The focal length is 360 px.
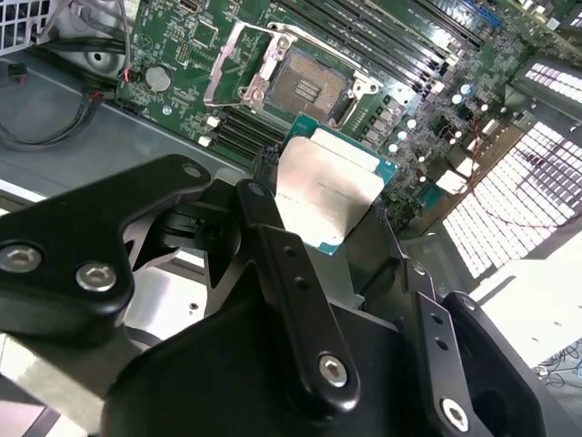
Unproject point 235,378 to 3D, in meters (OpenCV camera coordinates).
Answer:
(-0.010, 0.028, 0.062)

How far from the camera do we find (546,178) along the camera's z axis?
0.824 ft

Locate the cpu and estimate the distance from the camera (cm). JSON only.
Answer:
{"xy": [330, 194], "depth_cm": 15.6}

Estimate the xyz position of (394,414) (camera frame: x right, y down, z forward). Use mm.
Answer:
(21, 39, 70)

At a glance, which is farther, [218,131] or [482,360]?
[218,131]

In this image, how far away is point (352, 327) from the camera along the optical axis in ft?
0.287

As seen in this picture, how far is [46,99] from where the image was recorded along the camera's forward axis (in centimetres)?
27.2

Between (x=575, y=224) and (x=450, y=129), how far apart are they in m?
0.134

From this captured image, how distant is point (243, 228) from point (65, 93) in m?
0.274

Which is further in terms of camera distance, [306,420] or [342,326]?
[342,326]

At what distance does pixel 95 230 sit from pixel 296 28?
25.2 centimetres

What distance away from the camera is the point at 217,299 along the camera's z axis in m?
0.104

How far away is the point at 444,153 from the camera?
33.2 cm

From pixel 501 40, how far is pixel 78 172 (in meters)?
0.325

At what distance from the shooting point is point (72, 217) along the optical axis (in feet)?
0.242

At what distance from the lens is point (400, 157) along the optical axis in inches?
13.27

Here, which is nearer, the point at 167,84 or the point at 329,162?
the point at 329,162

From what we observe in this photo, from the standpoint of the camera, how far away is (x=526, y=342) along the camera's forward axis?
0.538 meters
